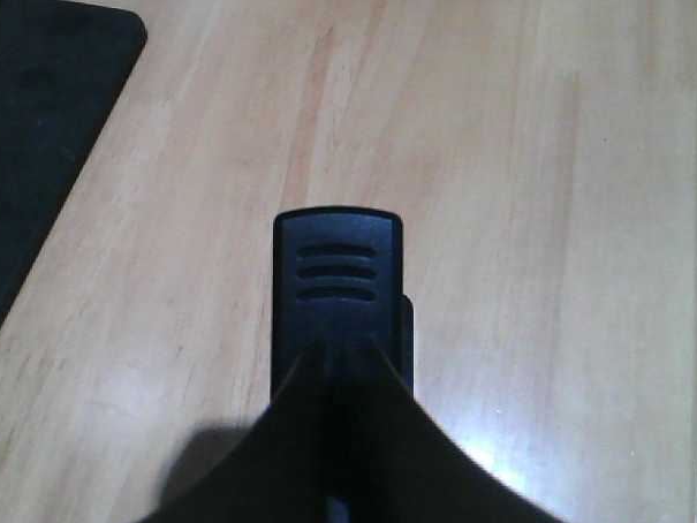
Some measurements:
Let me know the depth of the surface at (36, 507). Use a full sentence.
Measured from the camera, the surface at (36, 507) is 208 mm away.
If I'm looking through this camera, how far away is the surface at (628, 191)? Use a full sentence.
The distance from the camera to the surface at (628, 191) is 229 mm.
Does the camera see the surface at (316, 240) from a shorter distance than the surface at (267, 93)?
yes
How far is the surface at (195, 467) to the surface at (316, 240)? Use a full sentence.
In the real scene, the surface at (195, 467) and the surface at (316, 240) are separated by 117 mm, point to point.
